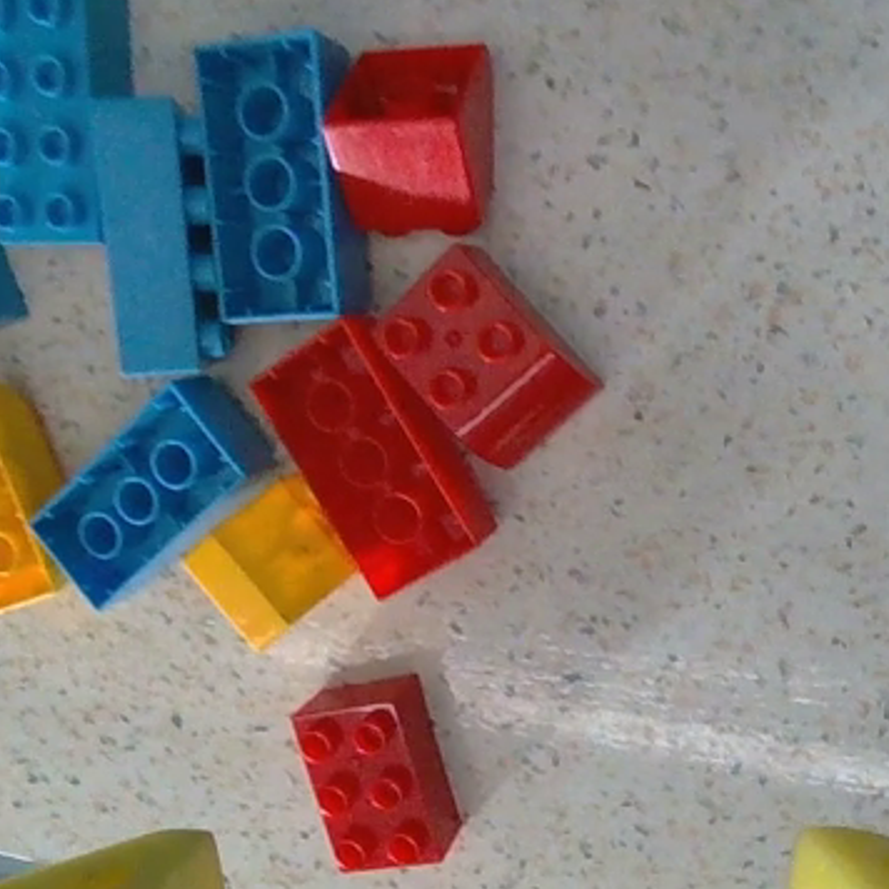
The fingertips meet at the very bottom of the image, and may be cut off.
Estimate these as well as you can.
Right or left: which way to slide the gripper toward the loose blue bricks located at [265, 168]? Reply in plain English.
Aligning the TCP with the loose blue bricks located at [265, 168] requires a shift to the left.
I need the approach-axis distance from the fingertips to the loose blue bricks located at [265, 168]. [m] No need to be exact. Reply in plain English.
The forward offset of the loose blue bricks located at [265, 168] from the gripper's fingertips along the tool axis is 0.18 m.
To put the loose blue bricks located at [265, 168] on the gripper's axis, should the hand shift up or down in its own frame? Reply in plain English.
In the gripper frame, pointing straight at the loose blue bricks located at [265, 168] requires the gripper to move up.
